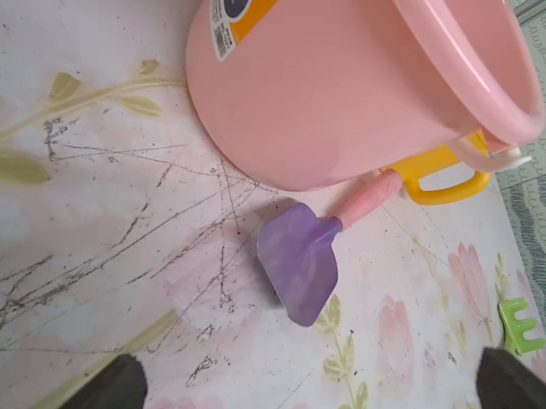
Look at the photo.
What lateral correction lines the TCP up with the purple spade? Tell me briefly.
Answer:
Taken left-right from the claw, the purple spade is located 13 mm to the left.
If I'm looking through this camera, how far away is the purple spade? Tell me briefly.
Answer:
Looking through the camera, the purple spade is about 279 mm away.
